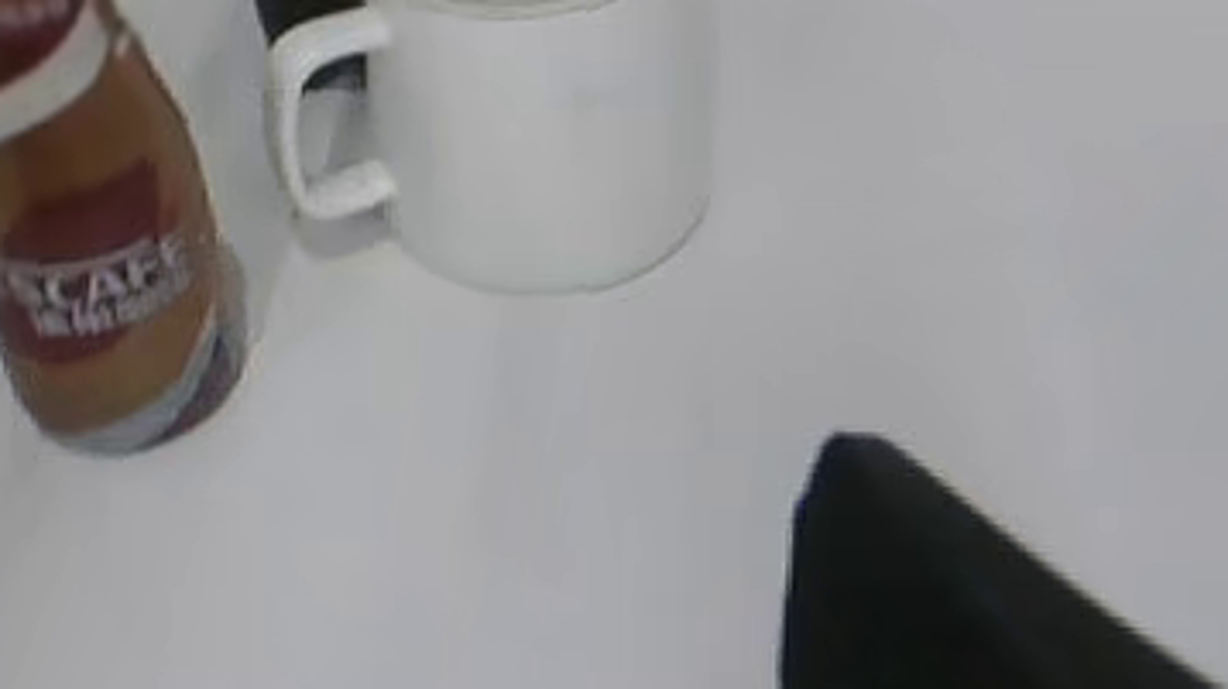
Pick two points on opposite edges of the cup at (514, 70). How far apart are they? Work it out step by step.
Physical size ≈ 11.1 cm
Edges: (272, 70), (715, 70)
Apparent size = 715 - 272 = 443 px
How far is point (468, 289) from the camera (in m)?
0.430
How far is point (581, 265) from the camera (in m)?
0.419
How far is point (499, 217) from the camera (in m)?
0.411
